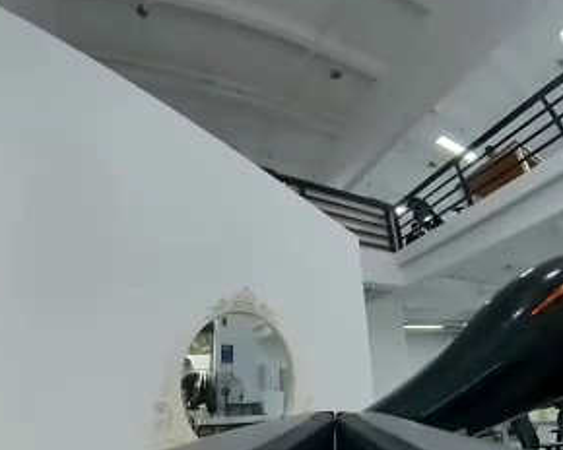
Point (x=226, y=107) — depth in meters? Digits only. 5.18
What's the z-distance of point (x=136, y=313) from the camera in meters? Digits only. 1.05
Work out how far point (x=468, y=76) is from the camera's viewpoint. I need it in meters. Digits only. 4.01
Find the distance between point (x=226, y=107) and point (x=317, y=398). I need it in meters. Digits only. 5.08
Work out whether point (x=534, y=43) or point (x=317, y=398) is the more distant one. point (x=534, y=43)
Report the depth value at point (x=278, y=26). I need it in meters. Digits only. 4.15
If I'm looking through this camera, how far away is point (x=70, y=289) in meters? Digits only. 1.01
